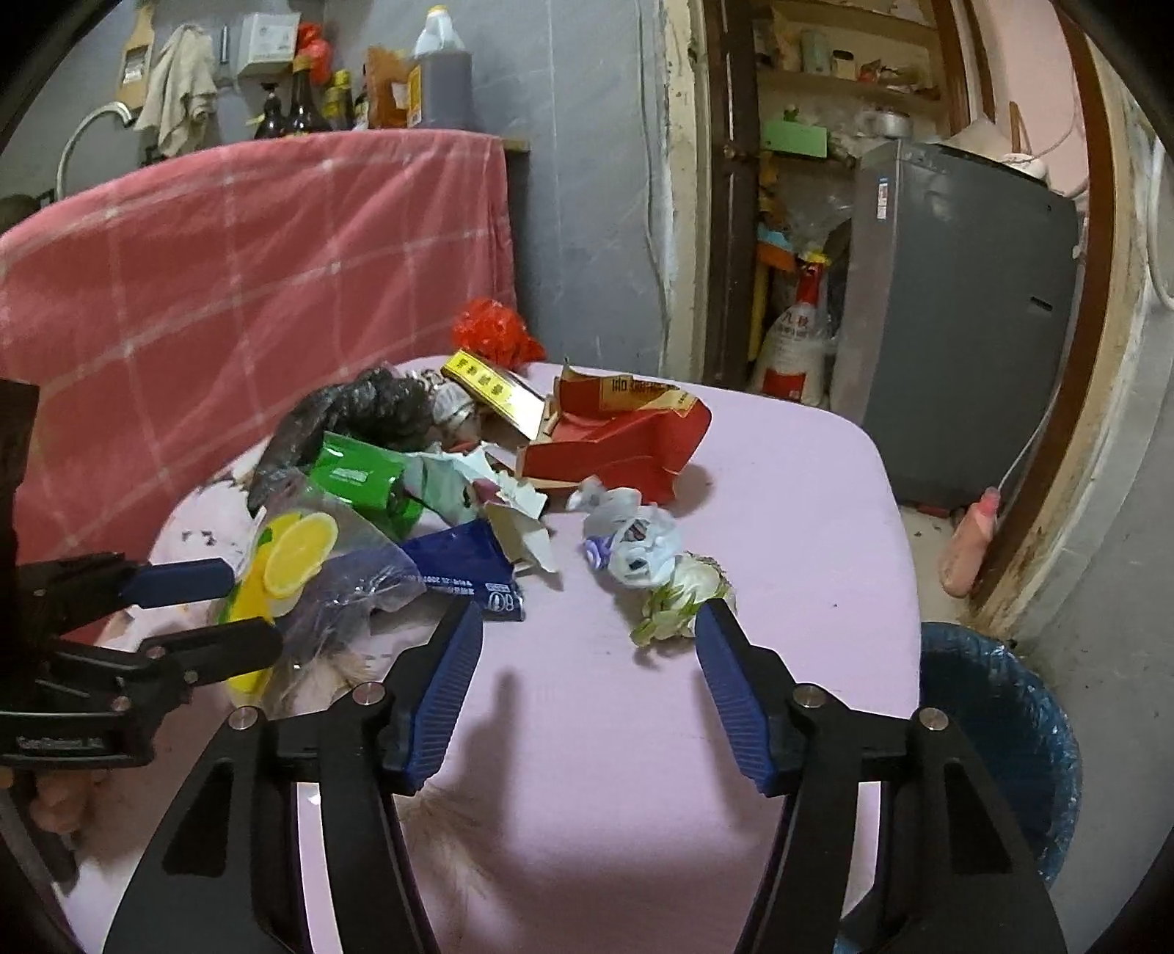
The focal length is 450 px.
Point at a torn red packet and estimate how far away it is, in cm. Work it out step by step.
Position in the image: (621, 428)
Endpoints: (542, 424), (696, 447)
Span in pixels = √((696 - 542)² + (447 - 424)²) = 156 px
True span ≈ 7.3 cm
Distance = focal length · true span / span in pixels = 450 · 7.3 / 156 = 21.1 cm
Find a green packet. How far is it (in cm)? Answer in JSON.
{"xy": [356, 472], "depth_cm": 18.1}
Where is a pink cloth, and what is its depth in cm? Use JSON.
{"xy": [238, 230], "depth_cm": 23.4}
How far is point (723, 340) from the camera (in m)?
1.34
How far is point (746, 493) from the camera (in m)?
0.23
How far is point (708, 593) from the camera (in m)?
0.15
